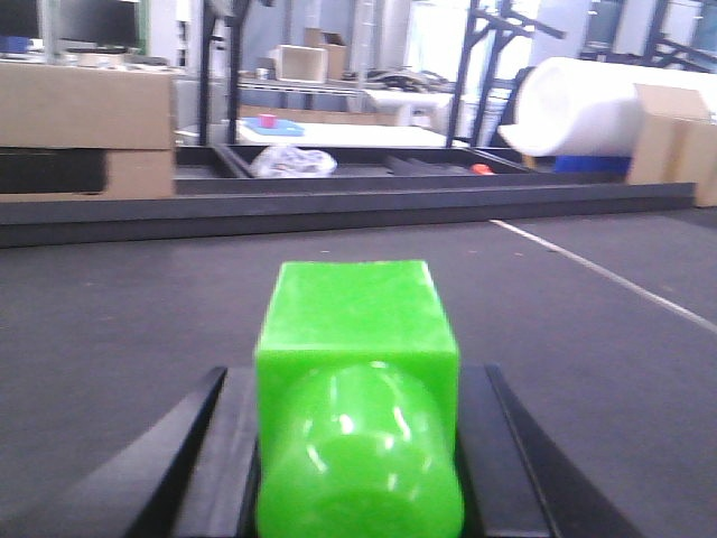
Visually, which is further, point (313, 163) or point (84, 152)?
point (313, 163)

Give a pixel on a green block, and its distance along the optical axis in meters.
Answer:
(356, 315), 0.098 meters

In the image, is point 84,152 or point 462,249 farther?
point 462,249

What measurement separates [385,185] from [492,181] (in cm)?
29.9

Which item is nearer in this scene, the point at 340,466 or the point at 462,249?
the point at 340,466

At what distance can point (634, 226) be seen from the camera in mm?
1331

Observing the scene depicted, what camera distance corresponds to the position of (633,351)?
30.98 inches

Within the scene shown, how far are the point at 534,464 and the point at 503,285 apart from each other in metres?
0.91

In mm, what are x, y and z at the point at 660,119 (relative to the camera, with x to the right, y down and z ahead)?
(860, -343, 1511)

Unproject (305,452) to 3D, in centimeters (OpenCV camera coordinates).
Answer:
(-0.6, 3.0, 8.1)

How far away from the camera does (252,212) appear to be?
3.355 feet

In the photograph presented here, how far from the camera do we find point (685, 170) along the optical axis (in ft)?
4.98

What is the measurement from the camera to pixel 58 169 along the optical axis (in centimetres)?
88.7

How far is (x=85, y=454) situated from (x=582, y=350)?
2.051ft

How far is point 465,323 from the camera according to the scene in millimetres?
810

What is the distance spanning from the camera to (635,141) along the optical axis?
1.66 meters

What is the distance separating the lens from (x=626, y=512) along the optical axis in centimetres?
50.4

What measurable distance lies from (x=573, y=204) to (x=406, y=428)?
1.42 metres
